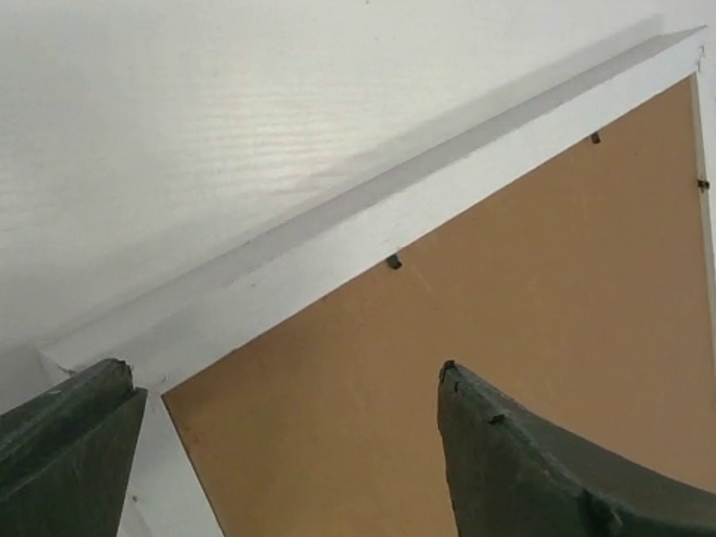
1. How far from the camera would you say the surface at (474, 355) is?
It's 24.6 centimeters away.
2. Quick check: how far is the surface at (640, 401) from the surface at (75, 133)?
roughly 29.9 centimeters
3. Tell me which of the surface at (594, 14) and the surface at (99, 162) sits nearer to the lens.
The surface at (99, 162).
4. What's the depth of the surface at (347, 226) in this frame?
19.6 centimeters from the camera.
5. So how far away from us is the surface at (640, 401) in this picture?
34.0 centimeters.
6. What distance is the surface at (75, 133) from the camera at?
It's roughly 16.2 centimeters from the lens.
